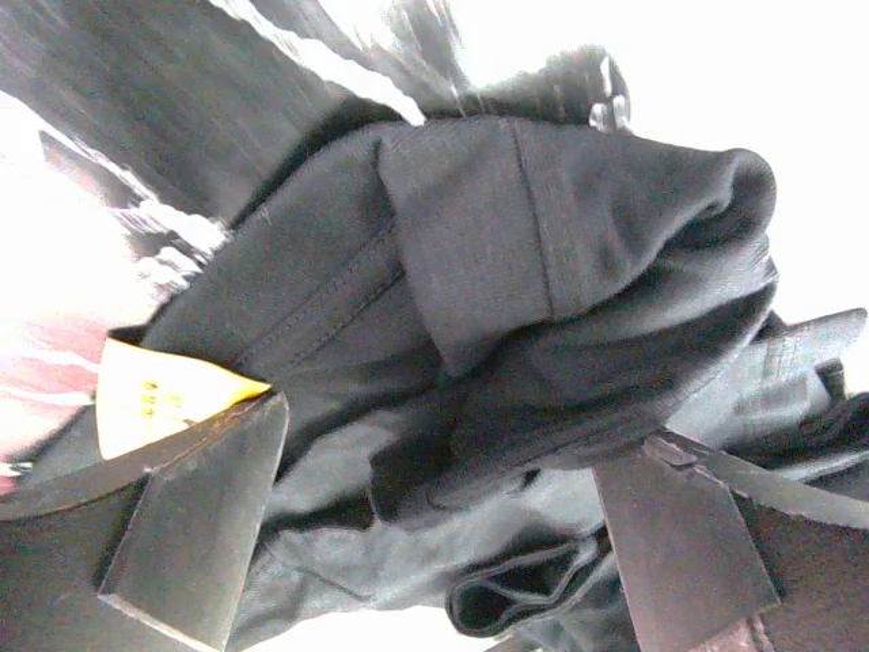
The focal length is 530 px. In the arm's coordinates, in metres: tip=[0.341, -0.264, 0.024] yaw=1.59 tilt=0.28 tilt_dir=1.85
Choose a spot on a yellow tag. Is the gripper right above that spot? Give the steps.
Yellow tag: at (150, 400)
Where the gripper would land: (429, 399)
Offset right in the image: about -0.068 m
Offset up in the image: about 0.019 m
Image right, in the arm's axes = (cos(yaw), sin(yaw)) = (cos(1.59), sin(1.59)) = (-0.019, 1.000)
Image up, in the arm's axes = (-sin(yaw), cos(yaw)) = (-1.000, -0.019)
Move = offset right * image right + offset up * image up = -0.068 * (-0.019, 1.000) + 0.019 * (-1.000, -0.019) = (-0.018, -0.068) m
Goal = tip + move = (0.341, -0.264) + (-0.018, -0.068) = (0.323, -0.332) m
Length of the move = sqrt((-0.018)^2 + (-0.068)^2) = 0.070 m
Lined up (within 0.02 m)? 0.070 >= 0.02, so no
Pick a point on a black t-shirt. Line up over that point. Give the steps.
Black t-shirt: at (542, 272)
Where the gripper would land: (429, 399)
Offset right in the image: about 0.020 m
Offset up in the image: about 0.053 m
Image right, in the arm's axes = (cos(yaw), sin(yaw)) = (cos(1.59), sin(1.59)) = (-0.019, 1.000)
Image up, in the arm's axes = (-sin(yaw), cos(yaw)) = (-1.000, -0.019)
Move = offset right * image right + offset up * image up = 0.020 * (-0.019, 1.000) + 0.053 * (-1.000, -0.019) = (-0.053, 0.019) m
Goal = tip + move = (0.341, -0.264) + (-0.053, 0.019) = (0.288, -0.245) m
Length of the move = sqrt((-0.053)^2 + 0.019^2) = 0.056 m
Lined up already (within 0.02 m)? 0.056 >= 0.02, so no
